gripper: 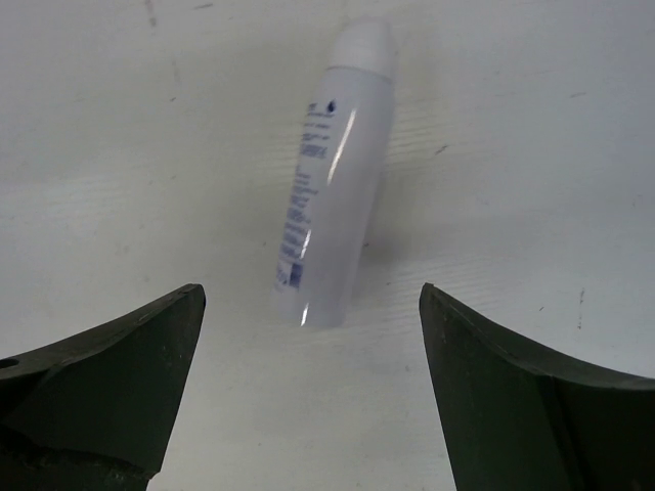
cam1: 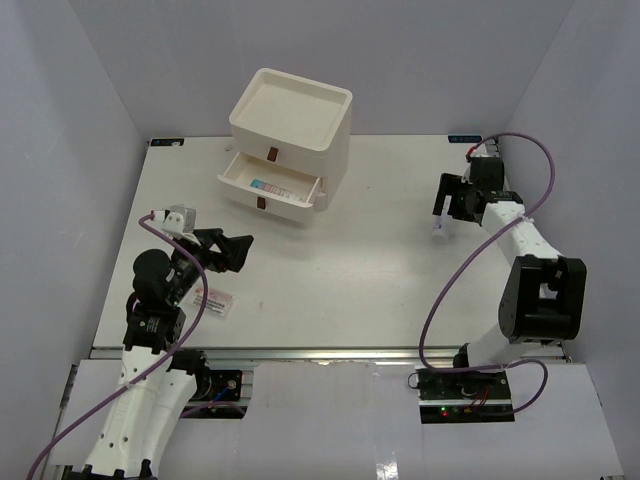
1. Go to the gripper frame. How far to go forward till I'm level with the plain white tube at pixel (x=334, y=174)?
Roughly 0.068 m.
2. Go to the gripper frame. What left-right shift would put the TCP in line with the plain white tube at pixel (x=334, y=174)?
Right: 0.009 m.
